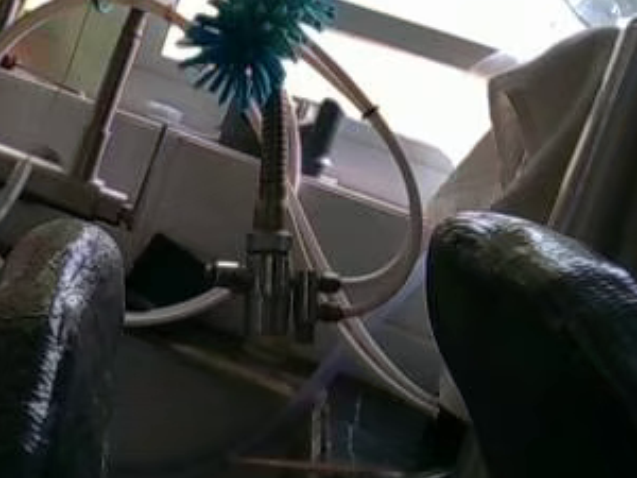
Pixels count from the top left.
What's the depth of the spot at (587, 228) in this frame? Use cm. 36.6
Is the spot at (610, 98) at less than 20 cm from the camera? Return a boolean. False
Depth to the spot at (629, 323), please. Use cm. 7.4
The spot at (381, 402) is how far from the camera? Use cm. 56.1
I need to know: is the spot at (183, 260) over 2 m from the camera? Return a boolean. False
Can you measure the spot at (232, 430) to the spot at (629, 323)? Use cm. 51.0
